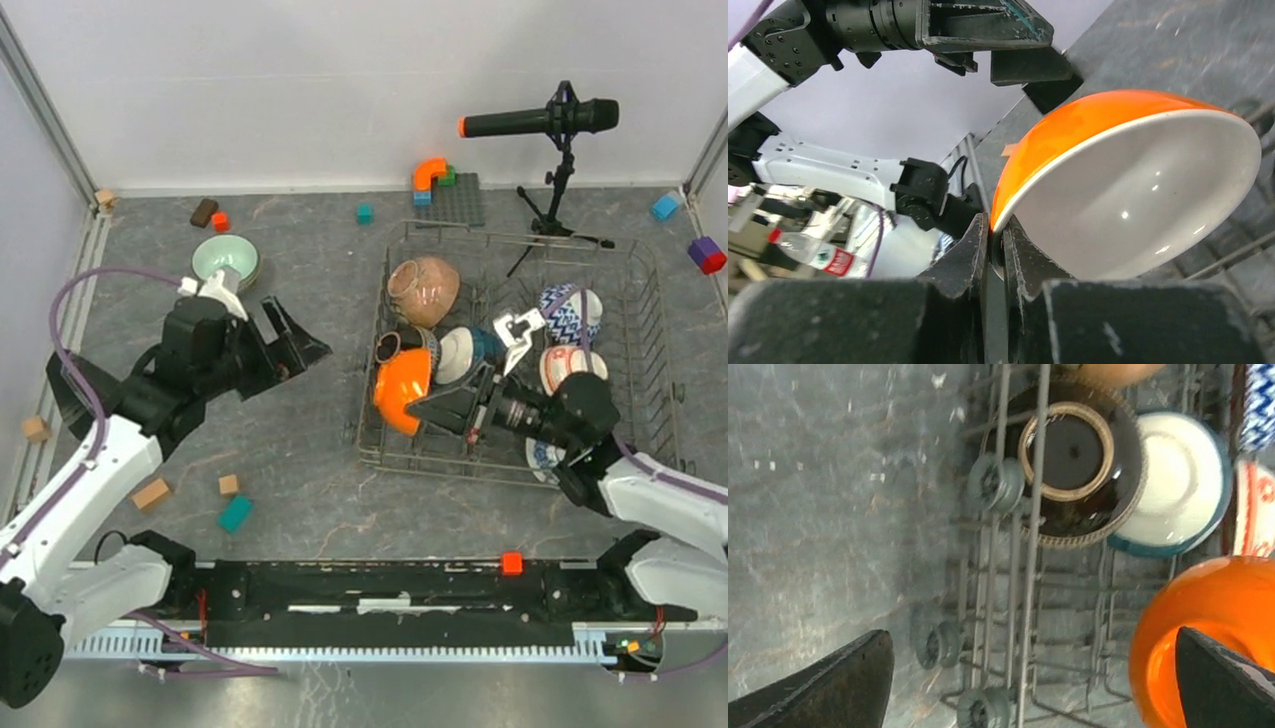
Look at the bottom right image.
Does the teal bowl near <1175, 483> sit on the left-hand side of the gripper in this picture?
Nope.

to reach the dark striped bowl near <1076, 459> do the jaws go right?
Yep.

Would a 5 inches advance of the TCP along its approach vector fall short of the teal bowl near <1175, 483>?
Yep.

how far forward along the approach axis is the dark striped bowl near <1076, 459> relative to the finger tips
Around 0.149 meters.

